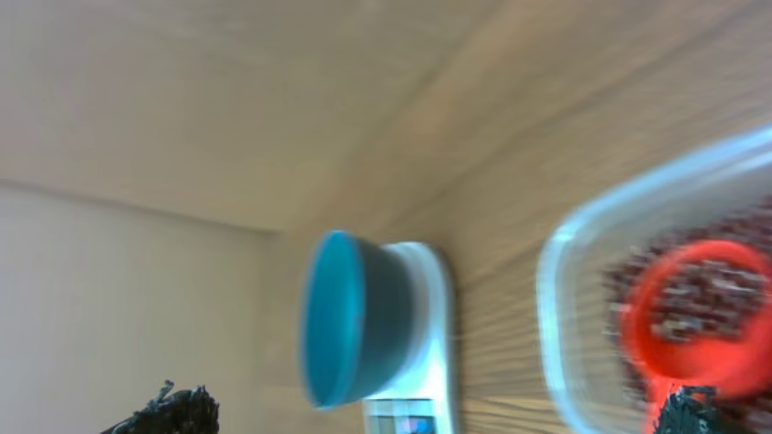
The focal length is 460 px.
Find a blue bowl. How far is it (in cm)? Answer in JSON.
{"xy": [362, 278], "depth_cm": 36.9}
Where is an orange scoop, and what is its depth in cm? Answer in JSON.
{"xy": [740, 367], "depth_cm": 16.3}
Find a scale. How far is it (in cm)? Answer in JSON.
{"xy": [411, 424], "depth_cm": 43.2}
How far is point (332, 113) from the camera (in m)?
0.644
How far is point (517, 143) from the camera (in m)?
0.392
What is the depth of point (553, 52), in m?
0.372
